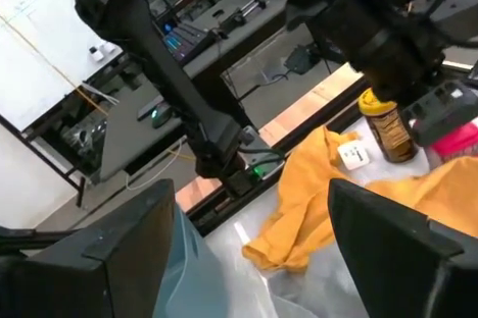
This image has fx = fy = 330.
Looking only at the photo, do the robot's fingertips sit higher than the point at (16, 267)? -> Yes.
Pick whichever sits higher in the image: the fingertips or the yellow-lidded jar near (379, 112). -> The yellow-lidded jar near (379, 112).
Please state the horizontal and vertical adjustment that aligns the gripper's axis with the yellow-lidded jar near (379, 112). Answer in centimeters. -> Right by 19.3cm, down by 6.6cm.
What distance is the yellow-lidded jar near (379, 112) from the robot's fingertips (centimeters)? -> 37.6cm.
